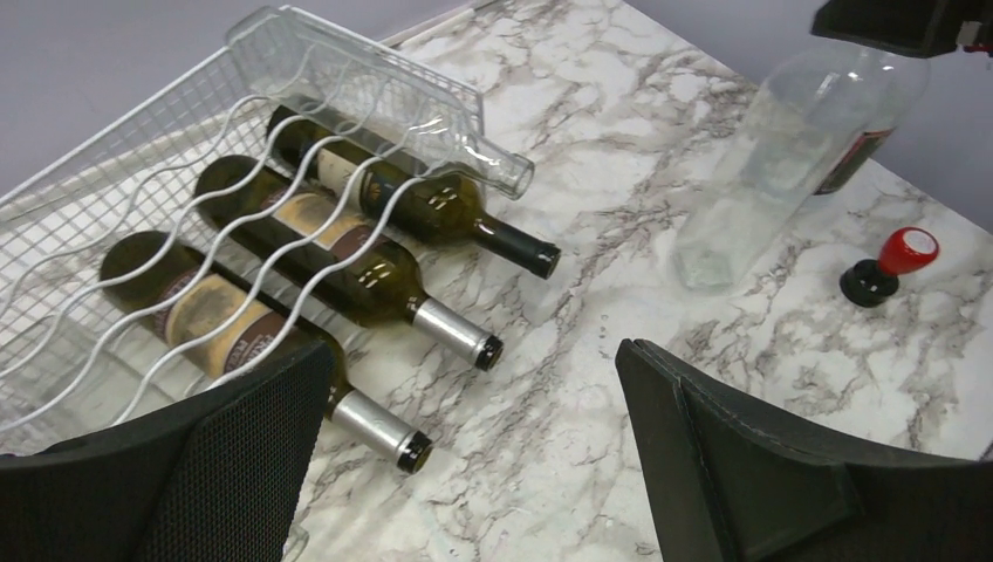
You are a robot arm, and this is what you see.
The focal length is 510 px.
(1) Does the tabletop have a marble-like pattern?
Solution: Yes, it does.
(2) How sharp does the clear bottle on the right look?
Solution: It looks hazy and somewhat blurred compared with the dark bottles.
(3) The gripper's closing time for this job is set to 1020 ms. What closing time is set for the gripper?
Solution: 1020 ms
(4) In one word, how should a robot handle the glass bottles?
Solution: Gently
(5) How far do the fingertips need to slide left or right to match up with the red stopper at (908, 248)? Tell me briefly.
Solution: 335 millimetres to the right, more or less.
